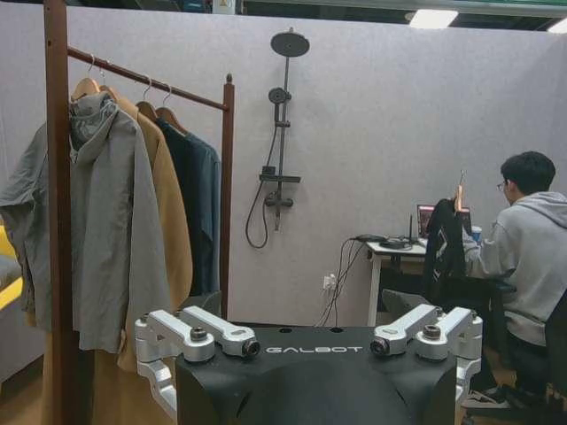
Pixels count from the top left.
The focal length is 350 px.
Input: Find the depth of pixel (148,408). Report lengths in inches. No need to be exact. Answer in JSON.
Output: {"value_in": 39}
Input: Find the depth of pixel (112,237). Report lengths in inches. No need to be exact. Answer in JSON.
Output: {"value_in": 35}
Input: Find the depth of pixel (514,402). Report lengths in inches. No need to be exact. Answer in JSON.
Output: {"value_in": 66}
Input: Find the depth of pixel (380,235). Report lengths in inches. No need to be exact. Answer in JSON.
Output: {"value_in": 95}
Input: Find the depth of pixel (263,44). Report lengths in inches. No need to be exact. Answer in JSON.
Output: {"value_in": 91}
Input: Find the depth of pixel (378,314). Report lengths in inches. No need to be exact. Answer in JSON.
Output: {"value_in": 88}
